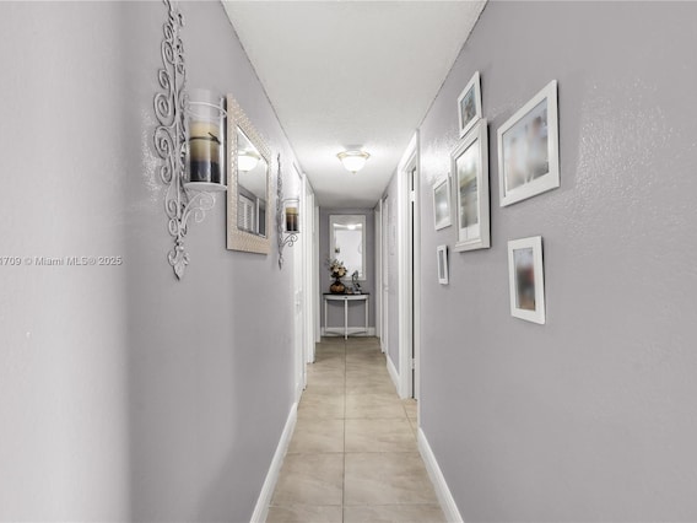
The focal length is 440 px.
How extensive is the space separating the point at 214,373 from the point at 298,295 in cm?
275

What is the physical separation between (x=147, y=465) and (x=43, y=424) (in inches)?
15.7

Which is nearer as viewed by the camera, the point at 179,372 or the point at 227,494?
the point at 179,372

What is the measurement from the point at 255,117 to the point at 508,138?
52.7 inches

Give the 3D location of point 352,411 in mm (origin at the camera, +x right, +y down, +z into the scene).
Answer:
(39, 1292, 3742)

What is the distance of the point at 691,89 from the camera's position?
2.16 ft

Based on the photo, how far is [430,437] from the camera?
2.73m

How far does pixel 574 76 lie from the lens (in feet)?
3.24

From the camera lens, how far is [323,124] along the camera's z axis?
3025mm

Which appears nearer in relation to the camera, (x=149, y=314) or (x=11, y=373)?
(x=11, y=373)

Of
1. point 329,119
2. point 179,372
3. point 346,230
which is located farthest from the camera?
point 346,230

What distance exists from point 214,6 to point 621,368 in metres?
1.64

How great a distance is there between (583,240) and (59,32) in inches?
42.5

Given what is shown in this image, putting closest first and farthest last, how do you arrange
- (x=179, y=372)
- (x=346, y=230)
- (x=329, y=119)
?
1. (x=179, y=372)
2. (x=329, y=119)
3. (x=346, y=230)

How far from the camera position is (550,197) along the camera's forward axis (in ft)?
3.64

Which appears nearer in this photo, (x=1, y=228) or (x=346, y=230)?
(x=1, y=228)

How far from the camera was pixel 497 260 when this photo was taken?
4.97 feet

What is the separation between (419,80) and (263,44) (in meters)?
0.84

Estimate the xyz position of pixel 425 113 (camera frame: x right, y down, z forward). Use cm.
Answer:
(50, -96, 281)

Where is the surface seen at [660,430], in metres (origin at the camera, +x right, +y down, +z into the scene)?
(0.54, 0.29, 0.74)

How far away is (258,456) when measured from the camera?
7.19 ft

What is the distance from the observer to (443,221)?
2324 millimetres

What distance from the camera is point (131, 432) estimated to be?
95 centimetres
